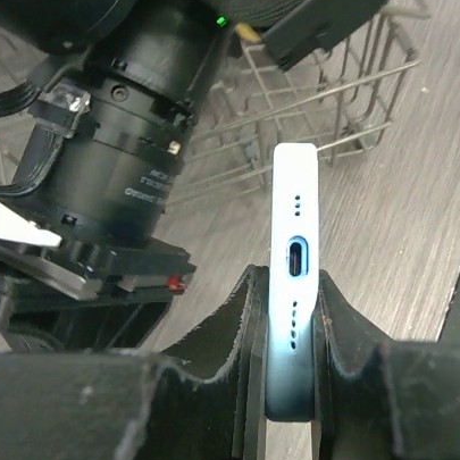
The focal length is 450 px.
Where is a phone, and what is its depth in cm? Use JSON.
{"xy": [294, 186], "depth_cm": 11.5}
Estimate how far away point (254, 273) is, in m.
0.133
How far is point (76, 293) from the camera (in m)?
0.132
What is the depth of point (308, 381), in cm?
10.1
